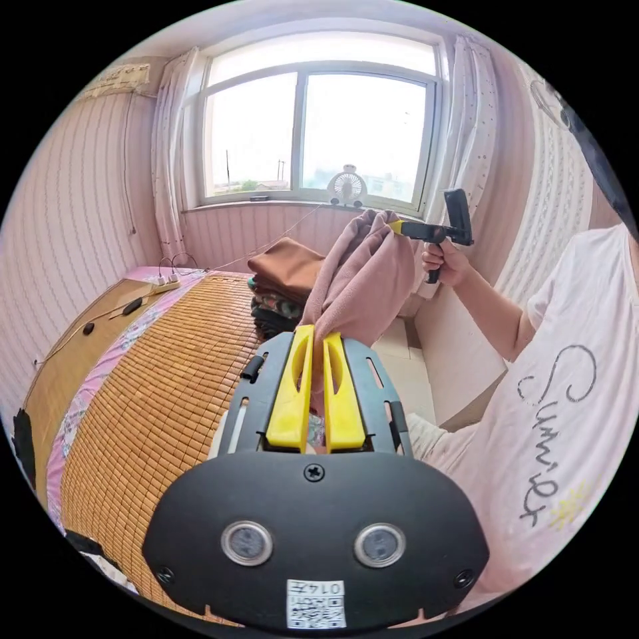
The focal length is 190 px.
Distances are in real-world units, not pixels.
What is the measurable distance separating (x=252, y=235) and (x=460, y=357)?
1.778 m

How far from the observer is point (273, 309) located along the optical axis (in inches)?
24.38

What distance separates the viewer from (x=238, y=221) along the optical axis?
4.445 feet

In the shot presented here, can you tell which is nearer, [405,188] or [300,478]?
[300,478]

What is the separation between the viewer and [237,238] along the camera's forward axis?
1458mm

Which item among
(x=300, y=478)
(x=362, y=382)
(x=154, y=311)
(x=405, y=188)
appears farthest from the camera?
(x=405, y=188)

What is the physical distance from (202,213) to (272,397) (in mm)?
1957

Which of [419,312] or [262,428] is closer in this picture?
[262,428]

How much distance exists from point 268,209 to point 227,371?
1.272 meters

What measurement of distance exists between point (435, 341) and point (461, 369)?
0.394m

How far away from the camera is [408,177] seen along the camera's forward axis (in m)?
1.082

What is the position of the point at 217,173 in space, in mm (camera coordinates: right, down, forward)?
(-976, -1438, 1243)

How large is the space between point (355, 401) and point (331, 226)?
56.01 inches

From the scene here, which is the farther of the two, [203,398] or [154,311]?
[154,311]

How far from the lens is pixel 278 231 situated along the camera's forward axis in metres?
1.374

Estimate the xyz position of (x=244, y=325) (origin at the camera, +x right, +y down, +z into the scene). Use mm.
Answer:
(-320, -3, 739)

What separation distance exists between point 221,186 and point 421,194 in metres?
1.764

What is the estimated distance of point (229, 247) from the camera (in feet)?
5.011

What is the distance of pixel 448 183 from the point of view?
2.805 feet

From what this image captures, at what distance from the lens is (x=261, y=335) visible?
702 mm

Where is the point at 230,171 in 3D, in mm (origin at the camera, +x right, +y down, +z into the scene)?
(-827, -1405, 1229)

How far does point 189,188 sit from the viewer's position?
1212 millimetres

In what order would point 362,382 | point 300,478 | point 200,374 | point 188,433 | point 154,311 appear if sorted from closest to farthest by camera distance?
point 300,478, point 362,382, point 188,433, point 200,374, point 154,311
